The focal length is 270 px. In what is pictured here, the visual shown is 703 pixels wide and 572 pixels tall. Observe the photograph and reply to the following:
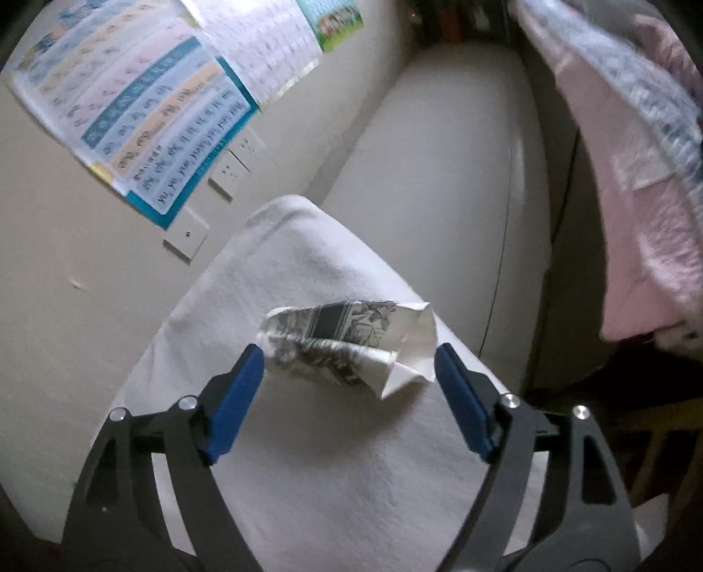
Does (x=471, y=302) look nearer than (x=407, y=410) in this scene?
No

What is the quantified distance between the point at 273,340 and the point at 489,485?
127mm

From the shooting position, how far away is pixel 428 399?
13.9 centimetres

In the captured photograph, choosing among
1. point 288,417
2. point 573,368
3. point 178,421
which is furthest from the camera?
point 573,368

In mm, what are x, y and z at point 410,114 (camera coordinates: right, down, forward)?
(257, -694, 981)

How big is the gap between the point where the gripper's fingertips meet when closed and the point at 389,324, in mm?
23

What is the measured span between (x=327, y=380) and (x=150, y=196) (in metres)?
0.52

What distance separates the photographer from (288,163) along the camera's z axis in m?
0.73

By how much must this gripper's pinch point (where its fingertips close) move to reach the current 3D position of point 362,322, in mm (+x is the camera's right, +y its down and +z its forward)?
(5, -15, 0)

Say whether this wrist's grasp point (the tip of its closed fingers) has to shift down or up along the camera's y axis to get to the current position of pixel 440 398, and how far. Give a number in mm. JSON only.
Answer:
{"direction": "down", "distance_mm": 32}

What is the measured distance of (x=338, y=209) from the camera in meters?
0.86

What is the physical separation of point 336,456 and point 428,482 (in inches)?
2.29

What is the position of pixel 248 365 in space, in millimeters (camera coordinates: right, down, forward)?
(-41, 35, 100)

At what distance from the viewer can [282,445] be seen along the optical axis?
0.15 metres

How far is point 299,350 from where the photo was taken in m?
0.13

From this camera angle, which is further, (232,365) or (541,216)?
(541,216)

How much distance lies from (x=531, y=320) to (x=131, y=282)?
86.4cm

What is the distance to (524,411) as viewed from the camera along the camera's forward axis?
0.214 feet

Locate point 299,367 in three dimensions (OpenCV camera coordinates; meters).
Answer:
(-0.027, 0.047, 0.136)

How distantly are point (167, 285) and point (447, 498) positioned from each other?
0.61m

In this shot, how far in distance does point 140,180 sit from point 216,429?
546 mm

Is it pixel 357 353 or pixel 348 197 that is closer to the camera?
pixel 357 353

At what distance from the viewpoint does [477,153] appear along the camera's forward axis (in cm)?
77.4

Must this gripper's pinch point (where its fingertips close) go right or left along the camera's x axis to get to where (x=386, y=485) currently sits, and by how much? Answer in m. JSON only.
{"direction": "right", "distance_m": 0.020}

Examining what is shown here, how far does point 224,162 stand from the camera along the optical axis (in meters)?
0.55

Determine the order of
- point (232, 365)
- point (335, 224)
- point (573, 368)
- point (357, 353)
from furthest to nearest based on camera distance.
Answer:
point (573, 368) → point (335, 224) → point (232, 365) → point (357, 353)

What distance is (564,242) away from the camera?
0.43 meters
